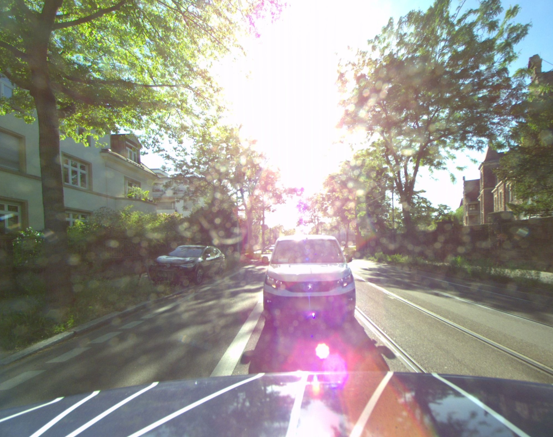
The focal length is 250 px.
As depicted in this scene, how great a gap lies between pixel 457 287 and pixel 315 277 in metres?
7.14

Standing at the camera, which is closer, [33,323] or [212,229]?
[33,323]

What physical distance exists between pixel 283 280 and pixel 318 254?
6.28 ft

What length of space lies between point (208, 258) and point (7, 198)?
9.94m

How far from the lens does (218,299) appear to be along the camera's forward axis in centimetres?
803

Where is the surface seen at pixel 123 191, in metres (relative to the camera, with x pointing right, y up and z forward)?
(-11.59, 1.91, 21.37)

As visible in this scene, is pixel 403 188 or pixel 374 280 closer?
pixel 374 280

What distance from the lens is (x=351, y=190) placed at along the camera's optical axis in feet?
87.8

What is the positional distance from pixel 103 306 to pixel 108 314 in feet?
2.03

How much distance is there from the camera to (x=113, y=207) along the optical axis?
66.0 ft

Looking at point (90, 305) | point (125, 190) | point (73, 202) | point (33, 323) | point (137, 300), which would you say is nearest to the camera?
point (33, 323)

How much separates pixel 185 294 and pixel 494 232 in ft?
48.8

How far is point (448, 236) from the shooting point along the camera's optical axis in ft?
51.2

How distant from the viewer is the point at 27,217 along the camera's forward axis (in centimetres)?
1417

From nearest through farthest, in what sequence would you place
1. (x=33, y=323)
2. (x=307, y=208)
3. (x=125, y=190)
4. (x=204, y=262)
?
(x=33, y=323), (x=204, y=262), (x=125, y=190), (x=307, y=208)

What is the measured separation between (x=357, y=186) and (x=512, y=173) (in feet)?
39.3

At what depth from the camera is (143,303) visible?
24.5ft

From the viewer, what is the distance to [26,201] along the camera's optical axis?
1425 centimetres

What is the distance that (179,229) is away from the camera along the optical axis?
23.3 m

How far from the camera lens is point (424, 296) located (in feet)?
23.2

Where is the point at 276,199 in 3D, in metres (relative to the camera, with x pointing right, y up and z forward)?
(0.34, 2.84, 39.36)

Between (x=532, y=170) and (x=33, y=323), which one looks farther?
(x=532, y=170)

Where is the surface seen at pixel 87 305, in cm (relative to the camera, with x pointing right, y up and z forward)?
(-428, -203, 615)
